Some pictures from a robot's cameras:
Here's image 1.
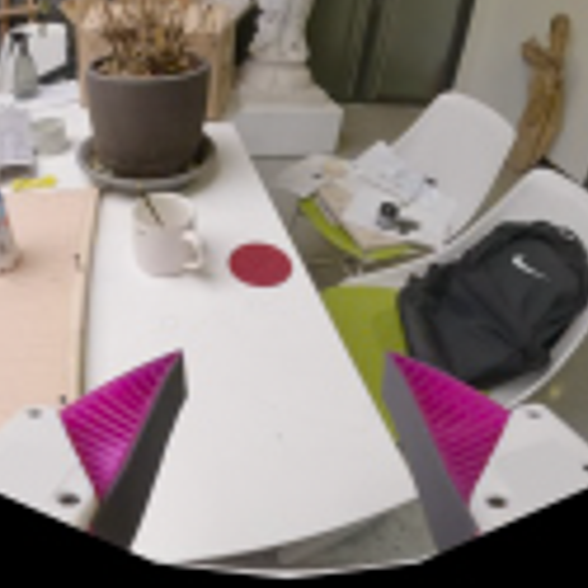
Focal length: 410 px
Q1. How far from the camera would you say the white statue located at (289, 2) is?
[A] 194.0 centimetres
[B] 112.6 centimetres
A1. A

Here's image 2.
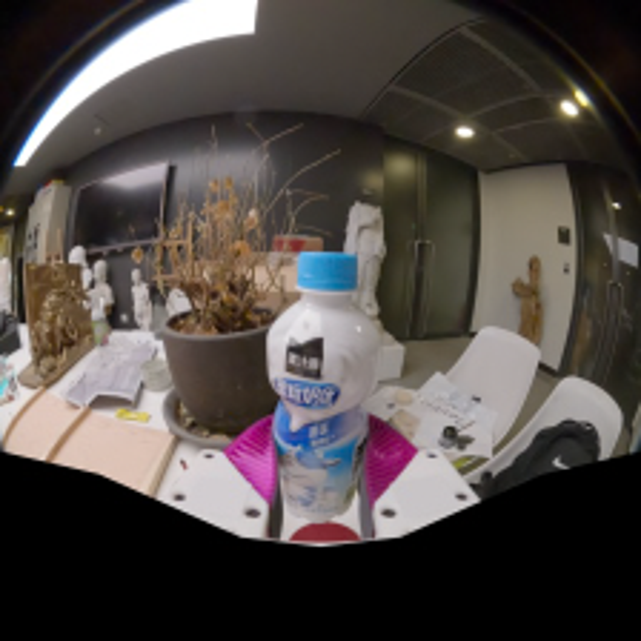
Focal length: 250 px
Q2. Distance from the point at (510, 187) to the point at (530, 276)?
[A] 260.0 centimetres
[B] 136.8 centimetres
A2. B

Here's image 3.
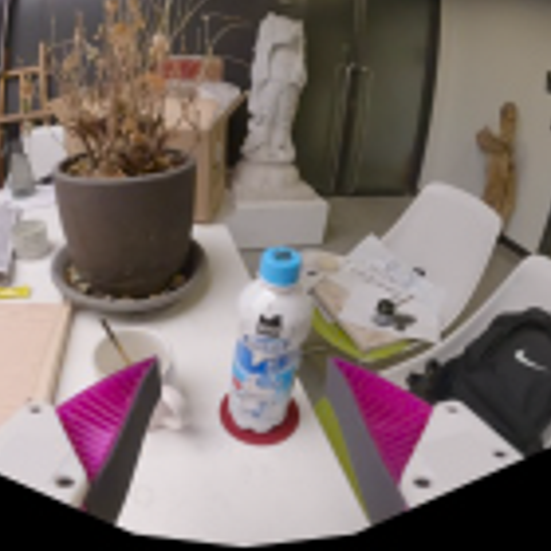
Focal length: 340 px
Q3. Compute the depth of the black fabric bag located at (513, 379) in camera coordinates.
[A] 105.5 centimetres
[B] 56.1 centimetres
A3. B

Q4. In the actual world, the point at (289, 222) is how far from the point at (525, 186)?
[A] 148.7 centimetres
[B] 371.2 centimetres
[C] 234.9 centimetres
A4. C

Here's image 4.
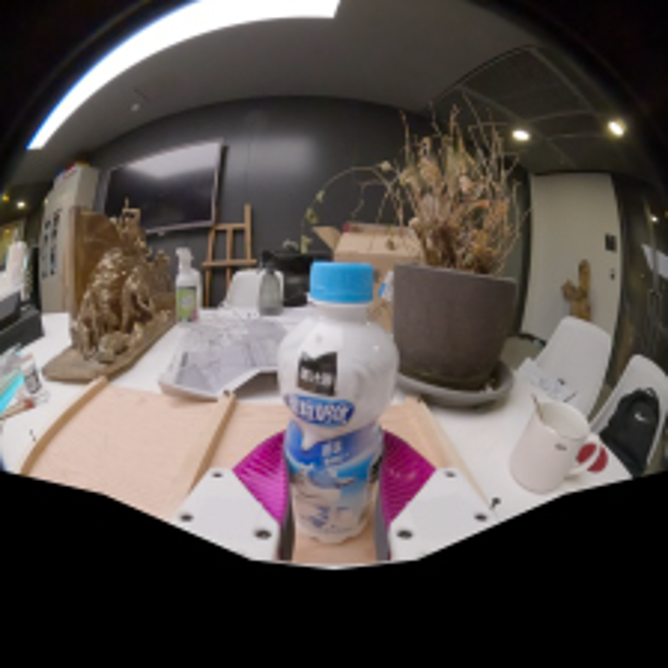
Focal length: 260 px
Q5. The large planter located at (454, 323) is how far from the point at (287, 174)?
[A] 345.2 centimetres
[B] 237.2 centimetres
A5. B

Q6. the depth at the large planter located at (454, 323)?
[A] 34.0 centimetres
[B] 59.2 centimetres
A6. A

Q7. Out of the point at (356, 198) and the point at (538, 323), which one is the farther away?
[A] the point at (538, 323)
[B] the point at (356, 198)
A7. A

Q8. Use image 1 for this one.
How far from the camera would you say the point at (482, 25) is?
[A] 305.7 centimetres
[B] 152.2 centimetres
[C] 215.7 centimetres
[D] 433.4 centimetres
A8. A

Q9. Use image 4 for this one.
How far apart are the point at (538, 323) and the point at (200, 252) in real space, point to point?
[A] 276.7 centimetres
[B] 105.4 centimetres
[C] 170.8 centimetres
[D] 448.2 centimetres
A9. D

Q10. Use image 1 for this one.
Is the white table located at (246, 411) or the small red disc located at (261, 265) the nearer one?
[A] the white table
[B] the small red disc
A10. A

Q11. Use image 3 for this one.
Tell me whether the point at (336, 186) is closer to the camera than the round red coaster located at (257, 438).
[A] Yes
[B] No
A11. B

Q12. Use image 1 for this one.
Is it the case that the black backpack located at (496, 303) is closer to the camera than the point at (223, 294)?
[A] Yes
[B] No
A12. B

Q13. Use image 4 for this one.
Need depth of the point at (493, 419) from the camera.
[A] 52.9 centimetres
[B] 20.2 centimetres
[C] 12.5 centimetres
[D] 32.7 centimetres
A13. D

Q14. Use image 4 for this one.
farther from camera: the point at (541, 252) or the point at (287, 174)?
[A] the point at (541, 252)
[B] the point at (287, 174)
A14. A

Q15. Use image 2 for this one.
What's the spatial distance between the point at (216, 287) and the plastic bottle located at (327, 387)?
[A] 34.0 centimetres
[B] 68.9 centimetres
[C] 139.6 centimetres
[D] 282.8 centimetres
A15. A

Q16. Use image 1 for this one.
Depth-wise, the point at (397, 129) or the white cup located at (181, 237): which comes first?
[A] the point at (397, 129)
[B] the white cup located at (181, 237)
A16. B

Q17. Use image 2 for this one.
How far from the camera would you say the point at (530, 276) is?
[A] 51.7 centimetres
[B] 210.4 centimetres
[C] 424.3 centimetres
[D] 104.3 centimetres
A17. B

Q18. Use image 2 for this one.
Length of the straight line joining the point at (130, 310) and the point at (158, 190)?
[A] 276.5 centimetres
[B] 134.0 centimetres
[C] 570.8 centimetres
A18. B

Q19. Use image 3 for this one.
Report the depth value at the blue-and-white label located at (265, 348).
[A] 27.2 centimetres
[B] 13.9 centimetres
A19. A

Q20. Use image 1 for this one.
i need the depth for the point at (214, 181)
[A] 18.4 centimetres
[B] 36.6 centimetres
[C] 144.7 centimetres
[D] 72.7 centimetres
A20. D

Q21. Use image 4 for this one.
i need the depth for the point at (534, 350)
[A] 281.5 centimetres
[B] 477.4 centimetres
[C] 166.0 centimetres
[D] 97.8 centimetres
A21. A

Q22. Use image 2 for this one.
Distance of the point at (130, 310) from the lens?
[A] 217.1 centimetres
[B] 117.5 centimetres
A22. A

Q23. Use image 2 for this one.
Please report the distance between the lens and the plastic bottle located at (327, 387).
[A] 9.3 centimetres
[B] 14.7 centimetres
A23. A

